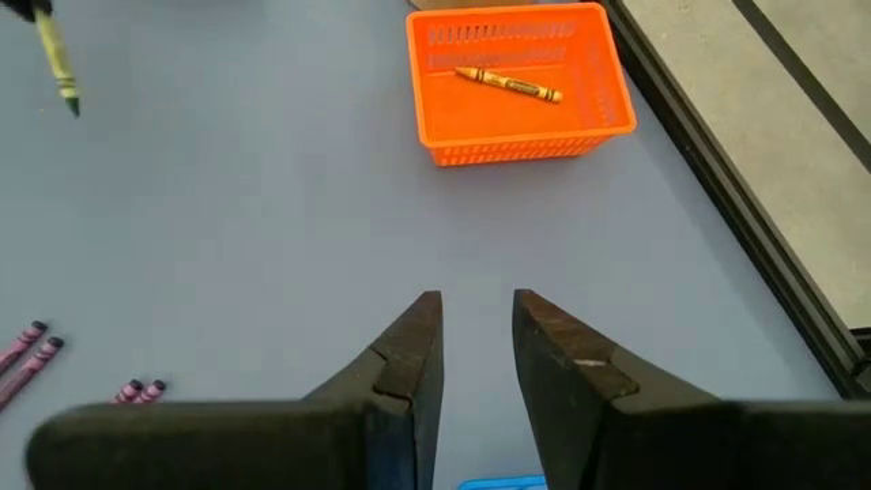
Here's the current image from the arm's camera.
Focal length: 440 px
<question>Tell me if the purple crayon at (49, 347) is further right than the fingers. True or false?</question>
<answer>False</answer>
<question>From the gripper's perspective, how far above or below its aim is the yellow crayon at (477, 74)?</question>
<answer>5.9 cm up</answer>
<question>How far forward along the approach axis does the purple crayon at (49, 347) sit relative to the gripper's fingertips?</question>
<answer>Roughly 15.4 cm</answer>
<question>How far must the jaws travel forward to reach the level of the yellow crayon at (477, 74)?</question>
<answer>Roughly 29.9 cm</answer>
